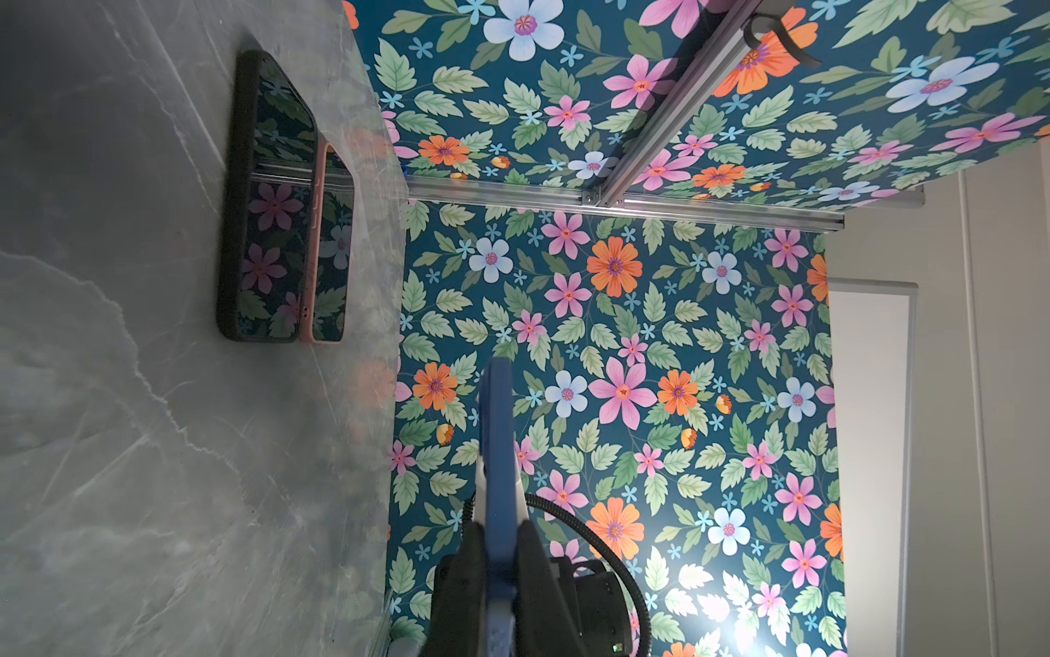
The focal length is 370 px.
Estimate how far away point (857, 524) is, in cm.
85.8
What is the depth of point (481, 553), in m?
0.080
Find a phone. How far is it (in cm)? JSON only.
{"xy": [271, 197], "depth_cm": 21.3}
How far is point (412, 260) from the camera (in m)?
0.725
